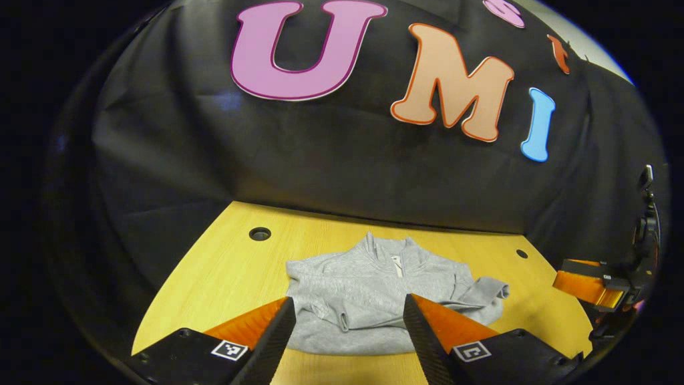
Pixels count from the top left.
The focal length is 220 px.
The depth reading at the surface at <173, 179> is 0.441 m.
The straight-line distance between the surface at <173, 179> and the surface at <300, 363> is 0.555 m.
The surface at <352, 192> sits 0.533 m from the camera.
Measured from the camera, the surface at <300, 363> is 0.188 m away.
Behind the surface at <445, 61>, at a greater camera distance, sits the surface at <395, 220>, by 0.227 m.
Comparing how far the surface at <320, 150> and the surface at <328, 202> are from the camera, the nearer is the surface at <320, 150>.
